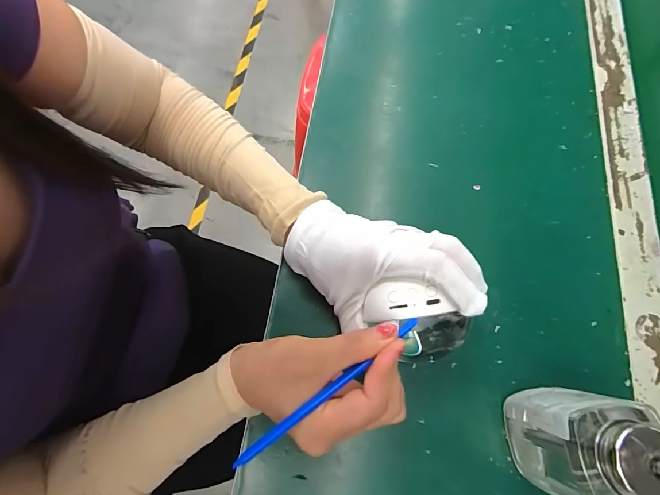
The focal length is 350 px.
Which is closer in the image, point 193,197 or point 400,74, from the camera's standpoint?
point 400,74

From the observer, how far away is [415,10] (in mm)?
426

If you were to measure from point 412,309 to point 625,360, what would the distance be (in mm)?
209

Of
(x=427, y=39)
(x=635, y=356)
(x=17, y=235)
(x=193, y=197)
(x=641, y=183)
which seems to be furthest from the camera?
(x=193, y=197)

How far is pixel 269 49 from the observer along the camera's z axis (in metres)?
1.469

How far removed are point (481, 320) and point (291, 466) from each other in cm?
19.1

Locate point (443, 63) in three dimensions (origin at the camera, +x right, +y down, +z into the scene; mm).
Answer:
(129, -210, 400)

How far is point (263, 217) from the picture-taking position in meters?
0.278

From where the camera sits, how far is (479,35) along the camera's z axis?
41.2 centimetres

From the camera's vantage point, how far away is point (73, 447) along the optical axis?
0.260 meters

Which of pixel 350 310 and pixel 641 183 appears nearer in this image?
pixel 350 310

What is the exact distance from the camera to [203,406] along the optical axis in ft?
0.758

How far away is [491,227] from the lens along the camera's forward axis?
327 mm

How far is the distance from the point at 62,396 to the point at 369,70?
409mm

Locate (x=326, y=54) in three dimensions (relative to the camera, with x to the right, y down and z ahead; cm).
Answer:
(-0.4, -22.3, 40.4)

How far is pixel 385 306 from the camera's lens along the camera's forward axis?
230mm

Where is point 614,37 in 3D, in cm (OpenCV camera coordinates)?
(33.7, -24.9, 41.5)

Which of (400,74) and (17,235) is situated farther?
(400,74)

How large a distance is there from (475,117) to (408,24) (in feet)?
0.485

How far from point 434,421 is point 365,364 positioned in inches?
4.39

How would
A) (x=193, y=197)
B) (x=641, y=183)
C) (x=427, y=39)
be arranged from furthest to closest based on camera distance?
(x=193, y=197) > (x=427, y=39) > (x=641, y=183)

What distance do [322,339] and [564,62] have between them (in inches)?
16.49

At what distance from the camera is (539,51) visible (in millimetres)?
401
